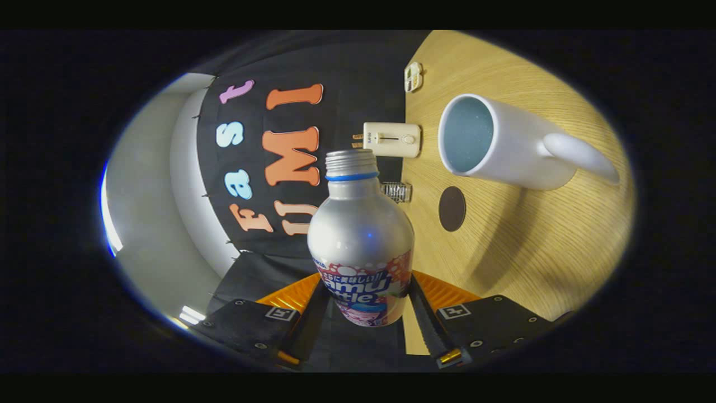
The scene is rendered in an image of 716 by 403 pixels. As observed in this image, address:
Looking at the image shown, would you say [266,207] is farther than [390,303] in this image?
Yes

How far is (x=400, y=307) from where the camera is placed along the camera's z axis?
0.117m

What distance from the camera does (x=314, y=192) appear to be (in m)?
0.849

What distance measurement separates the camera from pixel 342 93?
568 mm

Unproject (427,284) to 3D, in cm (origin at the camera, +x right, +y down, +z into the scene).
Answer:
(4.2, 7.4, 10.7)

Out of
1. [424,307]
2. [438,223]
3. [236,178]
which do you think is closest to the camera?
[424,307]

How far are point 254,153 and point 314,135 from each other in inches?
13.75

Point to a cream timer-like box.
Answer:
(391, 140)

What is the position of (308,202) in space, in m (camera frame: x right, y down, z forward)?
(-0.298, -0.009, 0.885)

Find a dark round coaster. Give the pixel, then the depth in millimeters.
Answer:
(451, 209), 281 millimeters

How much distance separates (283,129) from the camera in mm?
668

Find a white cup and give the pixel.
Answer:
(503, 142)

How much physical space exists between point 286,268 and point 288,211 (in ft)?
1.754

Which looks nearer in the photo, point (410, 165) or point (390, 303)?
point (390, 303)

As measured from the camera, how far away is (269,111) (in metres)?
0.612

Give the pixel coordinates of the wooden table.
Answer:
[537, 246]

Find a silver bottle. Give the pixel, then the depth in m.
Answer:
(360, 235), 0.086 m

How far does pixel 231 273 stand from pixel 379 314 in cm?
147.5

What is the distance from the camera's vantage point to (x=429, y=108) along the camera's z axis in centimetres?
34.4

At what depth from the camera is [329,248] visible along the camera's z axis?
0.288 ft

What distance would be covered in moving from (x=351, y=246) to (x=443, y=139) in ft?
0.340

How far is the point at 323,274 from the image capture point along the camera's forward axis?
100 millimetres
